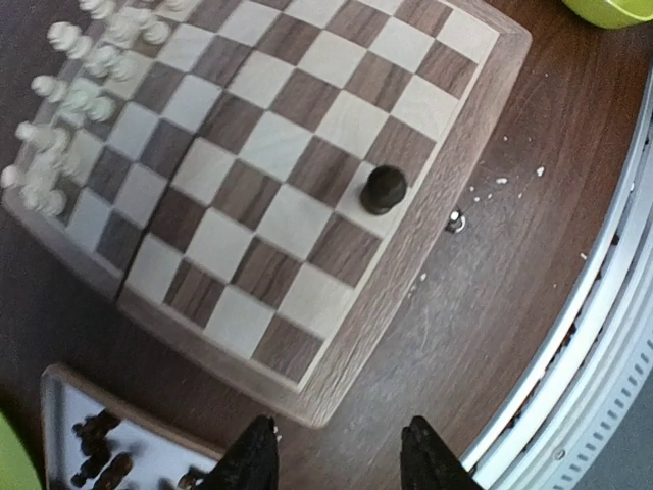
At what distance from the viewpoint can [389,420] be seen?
205mm

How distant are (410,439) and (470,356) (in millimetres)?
138

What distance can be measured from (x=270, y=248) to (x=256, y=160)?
4.7 cm

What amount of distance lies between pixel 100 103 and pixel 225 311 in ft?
0.507

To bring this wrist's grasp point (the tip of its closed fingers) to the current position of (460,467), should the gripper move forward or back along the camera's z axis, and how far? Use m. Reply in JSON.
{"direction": "back", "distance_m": 0.029}

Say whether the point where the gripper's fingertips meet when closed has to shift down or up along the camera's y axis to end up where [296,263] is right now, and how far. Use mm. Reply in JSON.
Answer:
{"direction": "up", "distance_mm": 48}

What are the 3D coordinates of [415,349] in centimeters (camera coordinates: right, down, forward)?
(5.0, 5.9, 20.3)

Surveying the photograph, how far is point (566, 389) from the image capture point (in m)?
0.203

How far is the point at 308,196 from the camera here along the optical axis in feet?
0.576

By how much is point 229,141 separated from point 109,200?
0.083m

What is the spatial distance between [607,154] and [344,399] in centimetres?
26.3

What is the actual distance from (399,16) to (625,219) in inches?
8.70

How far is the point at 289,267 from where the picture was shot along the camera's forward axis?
177 mm

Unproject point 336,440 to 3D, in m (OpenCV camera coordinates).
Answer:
(0.000, 0.123, 0.206)

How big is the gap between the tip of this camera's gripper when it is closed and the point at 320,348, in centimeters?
8.6

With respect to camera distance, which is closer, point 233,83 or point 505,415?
point 233,83

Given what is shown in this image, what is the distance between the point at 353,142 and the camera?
0.175 m

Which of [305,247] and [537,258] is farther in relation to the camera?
[537,258]

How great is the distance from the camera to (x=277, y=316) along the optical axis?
17.7 cm

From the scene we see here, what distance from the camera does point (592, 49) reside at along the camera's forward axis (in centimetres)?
19.6

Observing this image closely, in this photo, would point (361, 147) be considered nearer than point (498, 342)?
Yes

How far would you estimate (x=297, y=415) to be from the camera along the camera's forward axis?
0.588ft

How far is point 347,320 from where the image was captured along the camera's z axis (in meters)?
0.178

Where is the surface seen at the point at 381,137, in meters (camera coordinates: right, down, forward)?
(0.024, -0.062, 0.175)

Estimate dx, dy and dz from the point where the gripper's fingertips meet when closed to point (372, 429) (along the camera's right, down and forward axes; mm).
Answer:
(23, 61, 112)
